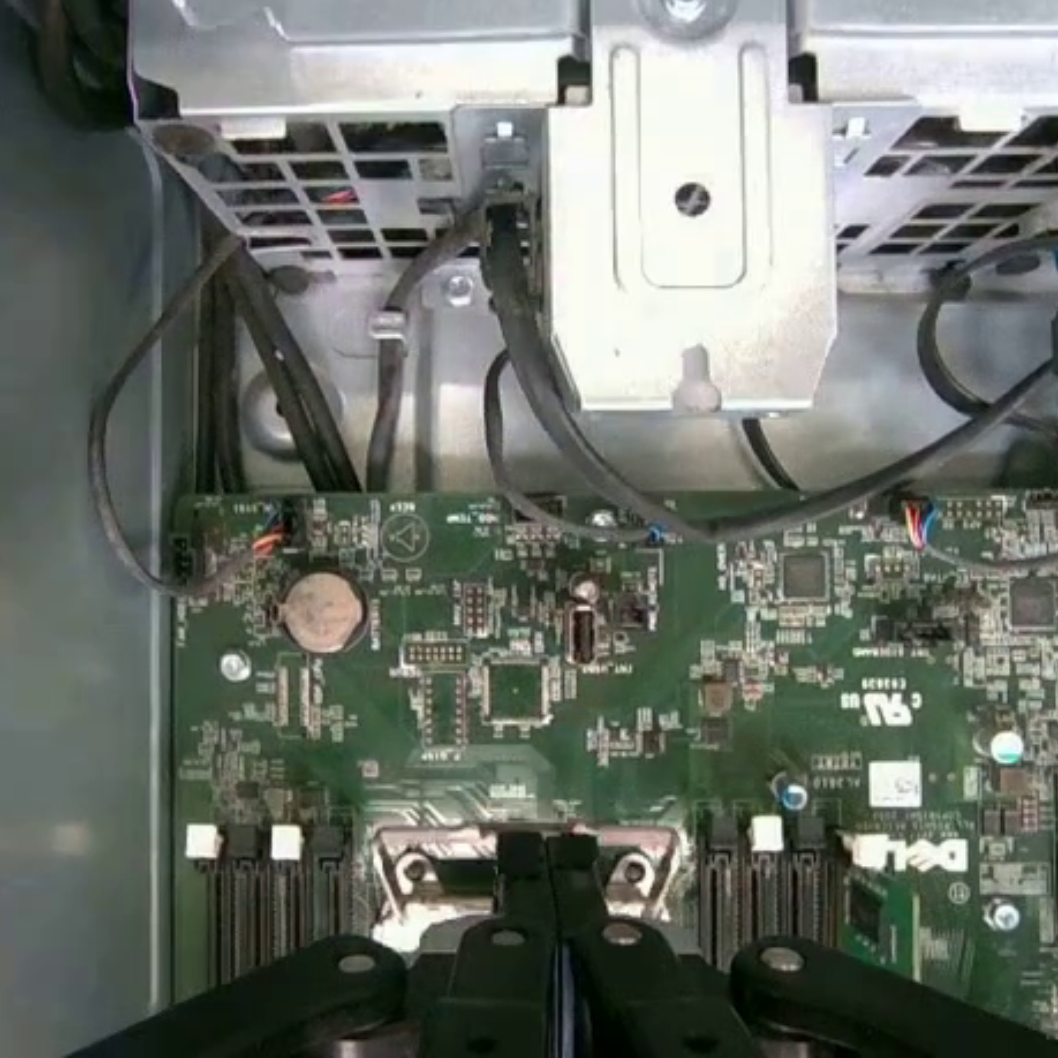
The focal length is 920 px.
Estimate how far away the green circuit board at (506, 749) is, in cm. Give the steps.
Real size ≈ 22.6 cm
Endpoints: (175, 729), (1056, 783)
Size in the image = √((1056 − 175)² + (783 − 729)²) = 883 px
Distance = focal length × real size / size in the image = 920 × 22.6 / 883 = 23.5 cm
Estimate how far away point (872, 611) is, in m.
0.232
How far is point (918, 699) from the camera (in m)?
0.231
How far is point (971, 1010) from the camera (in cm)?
9.5
